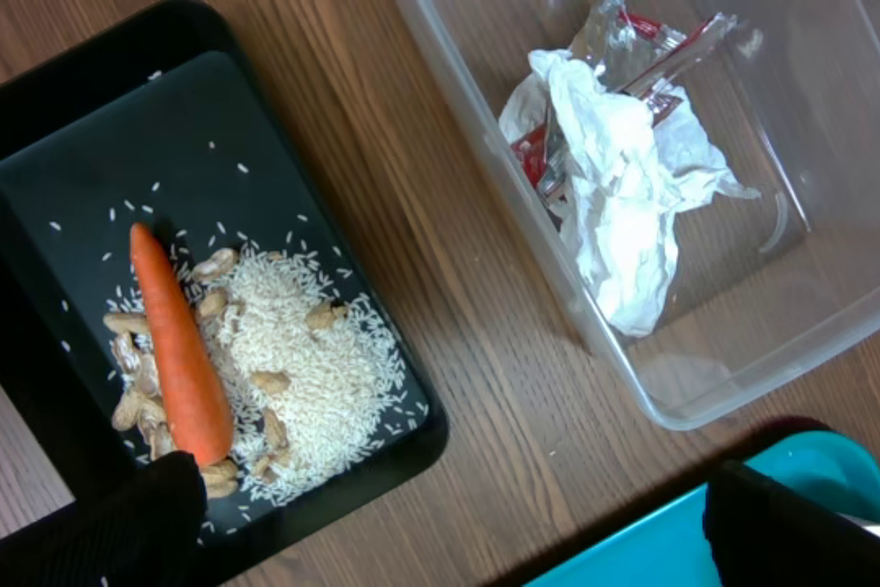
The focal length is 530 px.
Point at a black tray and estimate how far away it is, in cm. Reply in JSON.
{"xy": [93, 129], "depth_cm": 29.2}
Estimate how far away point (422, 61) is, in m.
0.30
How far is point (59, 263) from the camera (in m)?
0.29
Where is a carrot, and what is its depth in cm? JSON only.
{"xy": [196, 401], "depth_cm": 28.1}
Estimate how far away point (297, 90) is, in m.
0.30
